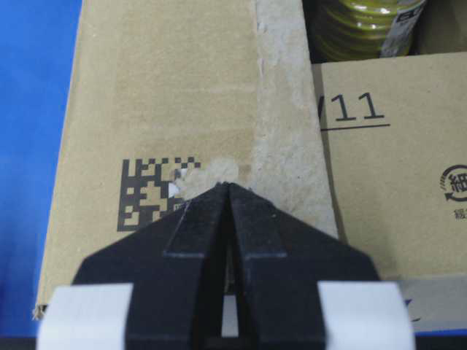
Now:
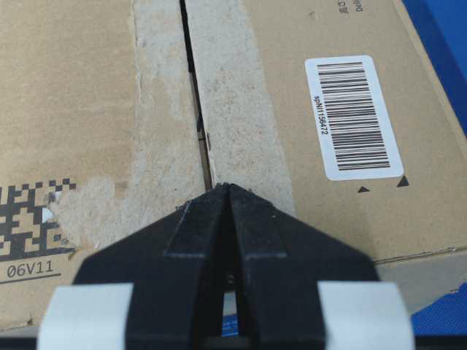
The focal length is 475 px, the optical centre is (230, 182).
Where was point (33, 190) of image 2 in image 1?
[159, 165]
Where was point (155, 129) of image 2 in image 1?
[277, 115]
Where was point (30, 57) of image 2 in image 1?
[154, 35]
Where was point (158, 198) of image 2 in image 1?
[281, 184]
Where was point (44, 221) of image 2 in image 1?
[170, 196]
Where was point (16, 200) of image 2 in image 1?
[143, 174]
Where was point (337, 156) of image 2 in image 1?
moved
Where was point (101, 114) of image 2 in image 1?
[224, 97]
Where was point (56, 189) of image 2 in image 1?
[182, 166]
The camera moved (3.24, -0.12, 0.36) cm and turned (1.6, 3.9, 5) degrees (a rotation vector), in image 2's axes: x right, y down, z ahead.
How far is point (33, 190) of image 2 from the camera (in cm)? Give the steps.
Same point in image 1: (159, 165)
Lens distortion: small
With the camera's turn undone = (159, 165) rotated by (-1.6, -3.9, -5) degrees = (125, 186)
Shift in x = 125 - 33 = 92 px
Pixels from centre = 125 - 230 = -105 px
Depth = (focal length × move right - pixels from centre × move ahead) / shift = (475 × 3.24 - (-105) × 0.36) / 92 = (1539 - (-37.8)) / 92 = 1576.8 / 92 = 17.1 cm
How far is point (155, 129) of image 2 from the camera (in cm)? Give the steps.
Same point in image 1: (277, 115)
Lens distortion: small
With the camera's turn undone = (277, 115) rotated by (-1.6, -3.9, -5) degrees = (239, 126)
Shift in x = 239 - 155 = 84 px
Pixels from centre = 239 - 230 = 9 px
Depth = (focal length × move right - pixels from centre × move ahead) / shift = (475 × 3.24 - 9 × 0.36) / 84 = (1539 - 3.24) / 84 = 1535.76 / 84 = 18.3 cm
